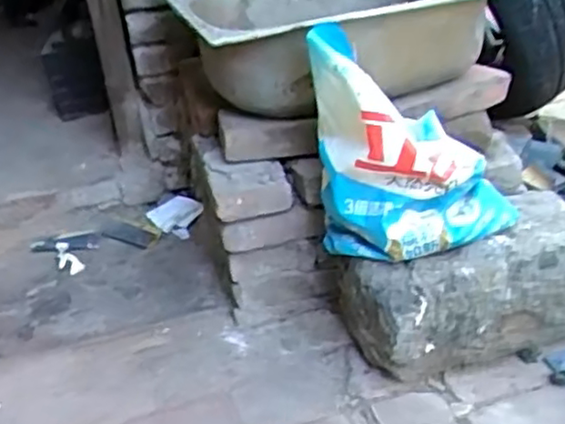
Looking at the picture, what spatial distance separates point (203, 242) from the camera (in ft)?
4.296

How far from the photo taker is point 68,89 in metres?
1.737

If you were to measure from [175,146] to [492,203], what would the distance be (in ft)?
2.254

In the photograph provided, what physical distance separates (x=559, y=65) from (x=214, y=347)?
0.824 m

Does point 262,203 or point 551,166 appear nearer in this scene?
point 262,203

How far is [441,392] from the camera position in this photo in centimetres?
94.8

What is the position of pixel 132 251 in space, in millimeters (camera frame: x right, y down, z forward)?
(-289, 76, 1350)

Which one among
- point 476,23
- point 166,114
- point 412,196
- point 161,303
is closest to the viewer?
point 412,196

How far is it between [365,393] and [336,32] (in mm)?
487

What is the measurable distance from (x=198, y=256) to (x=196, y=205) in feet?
0.489

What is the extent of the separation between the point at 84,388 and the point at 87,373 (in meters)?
0.031

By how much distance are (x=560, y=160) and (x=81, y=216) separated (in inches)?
37.71

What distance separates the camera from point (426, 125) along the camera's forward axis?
91.0cm

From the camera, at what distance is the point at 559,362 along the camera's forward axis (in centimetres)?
96.7

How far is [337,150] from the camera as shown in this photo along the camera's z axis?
906 millimetres

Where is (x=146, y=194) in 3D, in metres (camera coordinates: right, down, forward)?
(-0.280, -0.037, 1.450)

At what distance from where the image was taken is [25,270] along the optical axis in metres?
1.337

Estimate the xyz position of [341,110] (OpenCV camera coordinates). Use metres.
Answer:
(0.074, -0.127, 0.876)

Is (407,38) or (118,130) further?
(118,130)

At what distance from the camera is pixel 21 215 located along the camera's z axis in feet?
4.657

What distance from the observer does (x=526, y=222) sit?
0.959 m

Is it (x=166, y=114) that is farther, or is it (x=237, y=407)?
(x=166, y=114)

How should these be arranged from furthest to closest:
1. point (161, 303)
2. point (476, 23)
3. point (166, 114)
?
point (166, 114) → point (161, 303) → point (476, 23)
